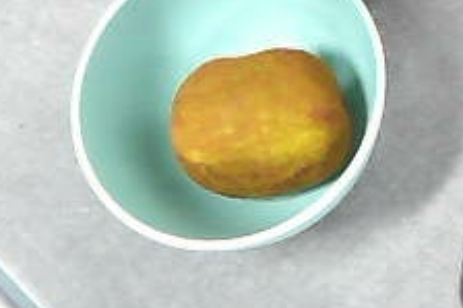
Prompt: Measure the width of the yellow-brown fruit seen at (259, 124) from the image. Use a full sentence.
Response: The physical width of the yellow-brown fruit seen at (259, 124) comes out to 2.6 in.

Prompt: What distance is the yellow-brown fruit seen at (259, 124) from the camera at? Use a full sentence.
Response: The yellow-brown fruit seen at (259, 124) appears at a camera distance of 13.4 in.

